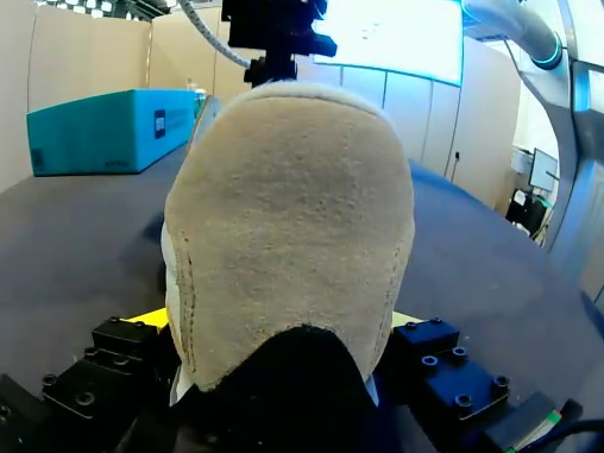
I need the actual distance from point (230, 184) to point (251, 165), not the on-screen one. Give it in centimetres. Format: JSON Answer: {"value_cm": 0.7}
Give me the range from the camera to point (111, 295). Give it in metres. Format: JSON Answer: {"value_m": 0.130}
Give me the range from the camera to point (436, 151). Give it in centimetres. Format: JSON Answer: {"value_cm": 215.1}
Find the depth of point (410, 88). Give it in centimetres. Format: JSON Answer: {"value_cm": 183.5}
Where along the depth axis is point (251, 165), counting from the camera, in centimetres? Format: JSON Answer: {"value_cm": 6.1}
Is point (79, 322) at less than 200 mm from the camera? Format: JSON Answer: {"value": true}
